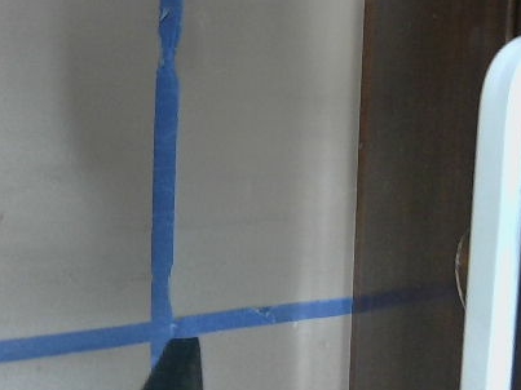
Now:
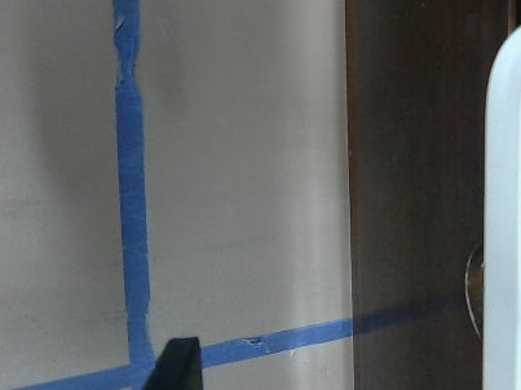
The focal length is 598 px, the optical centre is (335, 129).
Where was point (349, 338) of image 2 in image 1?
[348, 315]
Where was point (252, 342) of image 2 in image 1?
[261, 311]
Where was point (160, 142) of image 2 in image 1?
[192, 123]
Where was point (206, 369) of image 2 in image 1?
[217, 333]
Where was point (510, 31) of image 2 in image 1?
[505, 44]
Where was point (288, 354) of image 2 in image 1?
[292, 325]
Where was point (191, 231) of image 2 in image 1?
[214, 206]
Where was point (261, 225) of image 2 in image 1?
[276, 205]
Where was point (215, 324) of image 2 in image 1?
[228, 293]
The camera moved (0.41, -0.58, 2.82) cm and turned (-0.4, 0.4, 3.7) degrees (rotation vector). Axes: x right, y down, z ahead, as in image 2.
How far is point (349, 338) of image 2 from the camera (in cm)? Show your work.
Same point in image 1: (348, 315)
Lens distortion: small
Without the rotation = (348, 315) rotated by (0.4, -0.4, -3.7) degrees = (356, 309)
Shift in y = 309 - 338 = -29 px
Pixels from centre = 309 - 129 = 180 px
Depth = (focal length × move down - pixels from centre × move ahead) / shift = (598 × (-0.58) - 180 × 2.82) / (-29) = (-346.84 - 507.6) / (-29) = -854.44 / (-29) = 29.5 cm
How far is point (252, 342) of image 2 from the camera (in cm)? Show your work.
Same point in image 1: (261, 311)
Lens distortion: small
Without the rotation = (261, 311) rotated by (0.4, -0.4, -3.7) degrees = (269, 311)
Shift in y = 311 - 342 = -31 px
Pixels from centre = 311 - 129 = 182 px
Depth = (focal length × move down - pixels from centre × move ahead) / shift = (598 × (-0.58) - 182 × 2.82) / (-31) = (-346.84 - 513.24) / (-31) = -860.08 / (-31) = 27.7 cm
